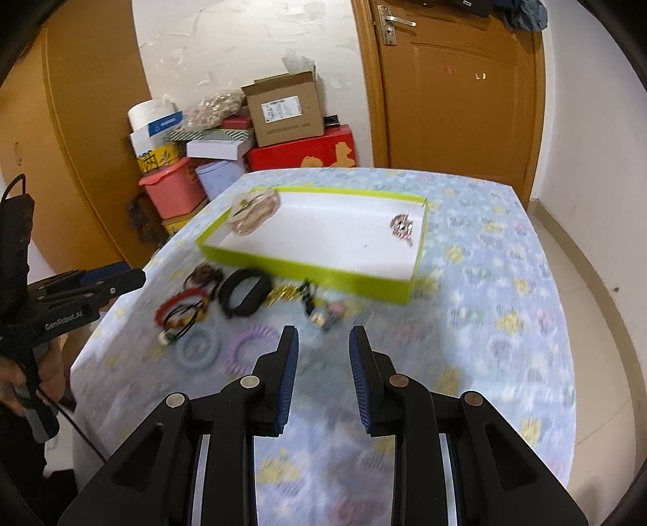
How far back from the lens is the spot at pixel column 347, row 315? Round it. Tell me briefly. I'd say 23cm.
closer one? the spot at pixel column 324, row 121 / the spot at pixel column 218, row 263
Tell me briefly. The spot at pixel column 218, row 263, by the look of it.
How far is the spot at pixel column 360, row 260 from where the picture was taken? Round it. Tell me briefly. Somewhere near 27cm.
I'm trying to figure out if the spot at pixel column 150, row 379 or the spot at pixel column 450, row 191 is closer to the camera. Which? Tell me briefly. The spot at pixel column 150, row 379 is in front.
Find the distance between the spot at pixel column 218, row 263 and the spot at pixel column 324, row 121. Round it. Tell me briefly. approx 82cm
how far is it the spot at pixel column 450, row 191 to the spot at pixel column 150, row 379
Round it. Tell me briefly. Around 49cm.
Tell me the distance between the spot at pixel column 347, row 315 and the spot at pixel column 178, row 174. Round it. Tell me briefly. Best guess: 87cm.
Depth to the spot at pixel column 178, row 174, please. Round it. Tell me briefly. About 76cm from the camera.
